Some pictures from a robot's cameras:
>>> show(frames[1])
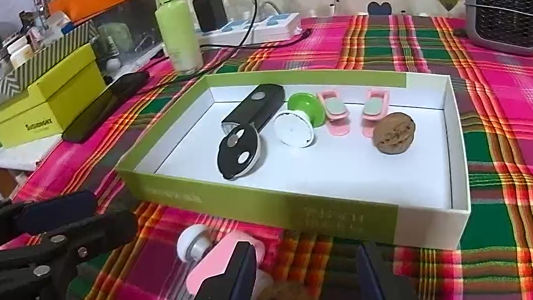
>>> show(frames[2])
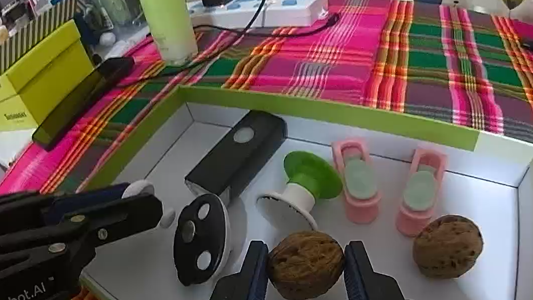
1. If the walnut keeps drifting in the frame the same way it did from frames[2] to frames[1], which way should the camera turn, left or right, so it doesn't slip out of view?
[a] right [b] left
a
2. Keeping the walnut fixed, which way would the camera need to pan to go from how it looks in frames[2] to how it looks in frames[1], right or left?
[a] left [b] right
a
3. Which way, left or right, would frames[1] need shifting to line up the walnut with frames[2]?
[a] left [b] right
a
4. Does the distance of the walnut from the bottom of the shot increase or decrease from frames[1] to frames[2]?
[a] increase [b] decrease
b
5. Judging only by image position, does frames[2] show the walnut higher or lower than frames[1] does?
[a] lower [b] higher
a
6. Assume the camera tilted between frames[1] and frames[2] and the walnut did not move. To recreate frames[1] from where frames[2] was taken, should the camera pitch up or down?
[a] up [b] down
b
